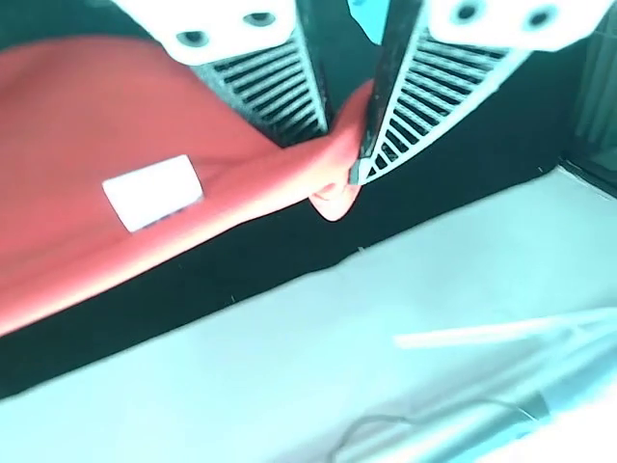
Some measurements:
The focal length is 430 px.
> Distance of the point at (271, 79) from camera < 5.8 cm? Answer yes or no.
No
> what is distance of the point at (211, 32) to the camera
7.6 cm
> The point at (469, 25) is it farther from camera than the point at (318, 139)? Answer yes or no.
No
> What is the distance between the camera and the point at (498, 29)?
7.3 cm
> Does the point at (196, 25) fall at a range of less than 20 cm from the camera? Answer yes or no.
Yes
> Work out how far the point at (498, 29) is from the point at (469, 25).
0.5 cm
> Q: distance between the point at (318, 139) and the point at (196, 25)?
4.9 cm
